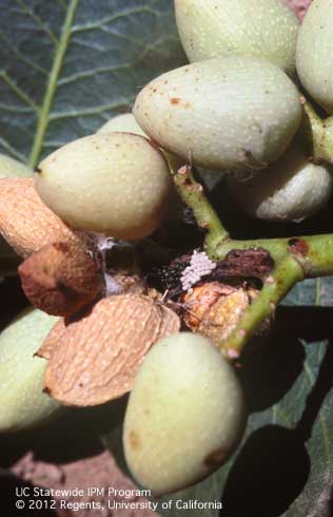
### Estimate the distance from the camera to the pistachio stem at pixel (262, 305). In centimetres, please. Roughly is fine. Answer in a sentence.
In this image, the depth of the pistachio stem at pixel (262, 305) is roughly 15 centimeters.

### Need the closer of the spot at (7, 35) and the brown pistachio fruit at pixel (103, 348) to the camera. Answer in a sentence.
Of the spot at (7, 35) and the brown pistachio fruit at pixel (103, 348), the shallower in depth is the brown pistachio fruit at pixel (103, 348).

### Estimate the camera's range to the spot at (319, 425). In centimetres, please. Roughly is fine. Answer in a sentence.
The distance from the camera to the spot at (319, 425) comes out to 18 centimeters.

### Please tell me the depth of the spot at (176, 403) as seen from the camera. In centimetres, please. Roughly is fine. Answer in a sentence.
In this image, the depth of the spot at (176, 403) is roughly 14 centimeters.

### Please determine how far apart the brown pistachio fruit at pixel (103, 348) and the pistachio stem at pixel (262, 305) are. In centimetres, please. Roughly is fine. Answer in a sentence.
Between the brown pistachio fruit at pixel (103, 348) and the pistachio stem at pixel (262, 305), the distance is 2 centimeters.

